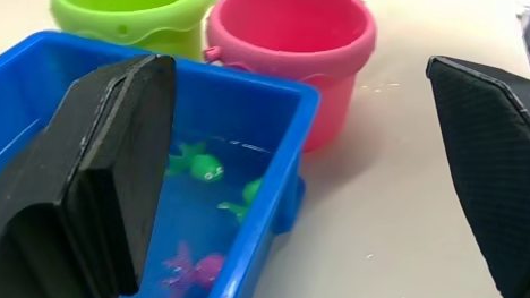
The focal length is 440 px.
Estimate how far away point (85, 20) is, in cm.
30.0
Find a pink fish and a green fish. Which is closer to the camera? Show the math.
Pink fish: at (202, 274), depth ~ 23.1 cm
Green fish: at (204, 167), depth ~ 29.3 cm
Depths: 23.1 < 29.3
Closer to the camera: pink fish
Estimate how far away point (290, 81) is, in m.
0.273
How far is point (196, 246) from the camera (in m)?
0.244
